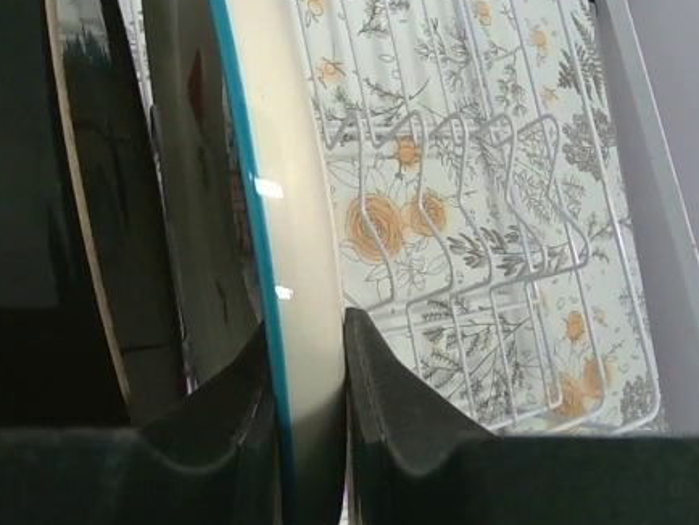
Pick the nearer of the point at <303, 0> and the point at <556, 293>.
Answer:
the point at <303, 0>
How far is the point at <556, 293> from the point at <303, 0>? [cm]
Answer:
~25.1 cm
Report the depth value at the point at <541, 450>. [cm]
Answer:
~3.5 cm
Depth to the point at <187, 413>, please. [cm]
Answer:
~8.6 cm
Where along the depth axis is the point at <553, 347>, counting from the camera? [cm]
Answer:
~42.5 cm
How far is the point at <187, 413> located from the point at <553, 347>? [cm]
Answer:
~37.5 cm
Work out how far the point at <456, 153> is from the camera's viewpoint. [cm]
Answer:
~40.1 cm
Distance of the point at <488, 416> from the lens? [cm]
Answer:
~38.5 cm
